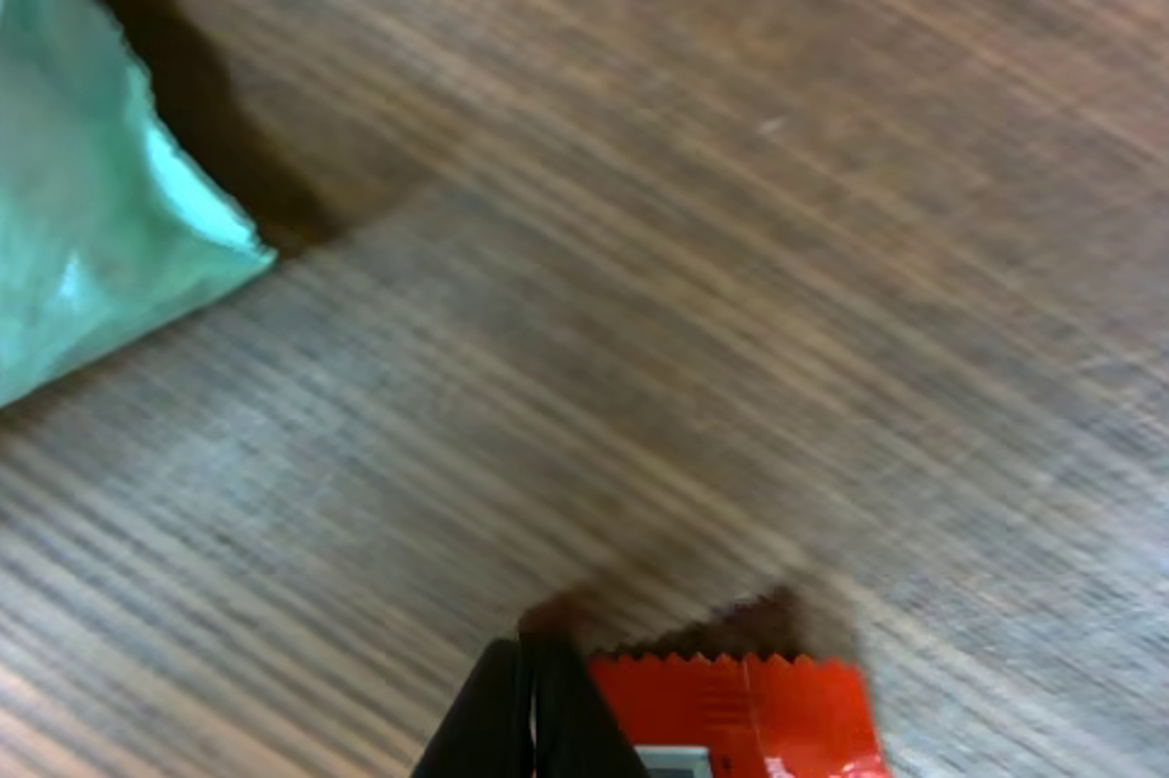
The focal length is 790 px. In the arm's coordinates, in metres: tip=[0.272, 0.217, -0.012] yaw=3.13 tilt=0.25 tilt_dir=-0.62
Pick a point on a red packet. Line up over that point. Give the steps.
Red packet: at (748, 728)
Where the gripper would land: (534, 668)
Error right in the image ≈ 0.024 m
Error up in the image ≈ 0.003 m
Image right, in the arm's axes = (cos(yaw), sin(yaw)) = (cos(3.13), sin(3.13)) = (-1.000, 0.012)
Image up, in the arm's axes = (-sin(yaw), cos(yaw)) = (-0.012, -1.000)
Move = error right * image right + error up * image up = 0.024 * (-1.000, 0.012) + 0.003 * (-0.012, -1.000) = (-0.024, -0.003) m
Target = tip + move = (0.272, 0.217) + (-0.024, -0.003) = (0.248, 0.214) m
Length of the move = sqrt((-0.024)^2 + (-0.003)^2) = 0.024 m
Lined up before moving (within 0.02 m)? 0.024 >= 0.02, so no
